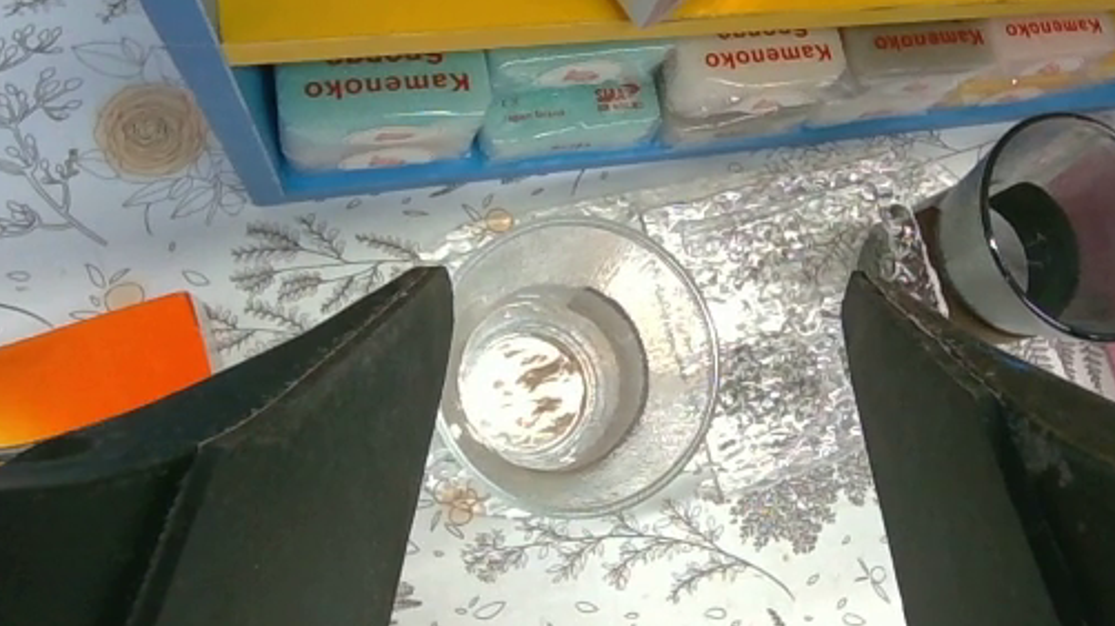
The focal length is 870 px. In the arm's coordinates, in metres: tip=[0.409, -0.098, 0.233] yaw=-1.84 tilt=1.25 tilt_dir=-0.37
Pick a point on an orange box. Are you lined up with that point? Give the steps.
Orange box: at (78, 376)
Spot straight below the gripper: (498, 410)
Error right in the picture: about -0.140 m
Error up in the picture: about 0.005 m
Picture right, in the arm's axes = (cos(yaw), sin(yaw)) = (cos(-1.84), sin(-1.84)) = (-0.266, -0.964)
Picture up, in the arm's axes = (-sin(yaw), cos(yaw)) = (0.964, -0.266)
Move = error right * picture right + error up * picture up = -0.140 * (-0.266, -0.964) + 0.005 * (0.964, -0.266) = (0.042, 0.134) m
Goal = tip + move = (0.409, -0.098) + (0.042, 0.134) = (0.451, 0.036) m
Length of the move = sqrt(0.042^2 + 0.134^2) = 0.140 m
Lined up (within 0.02 m)? 0.140 >= 0.02, so no
